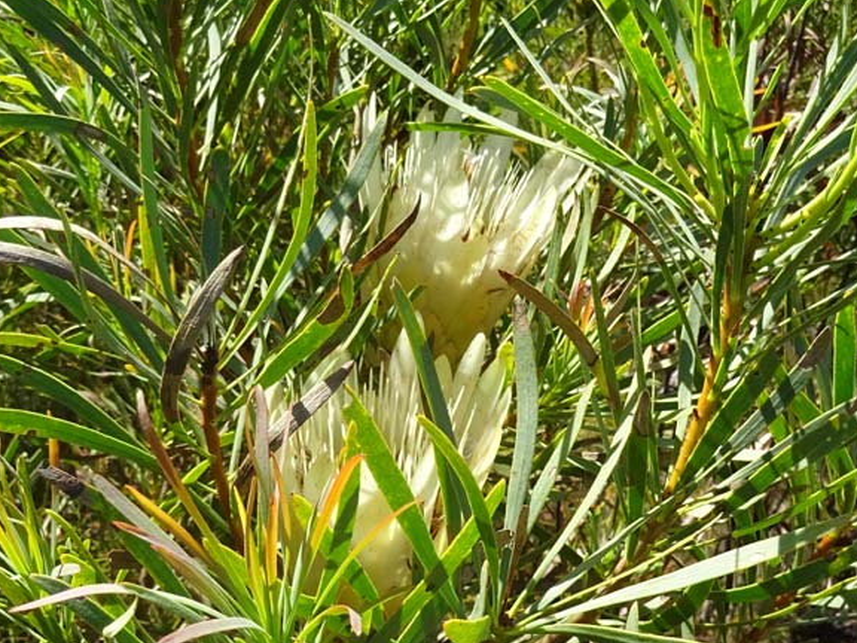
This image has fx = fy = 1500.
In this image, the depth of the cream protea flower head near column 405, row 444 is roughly 20.0 inches.
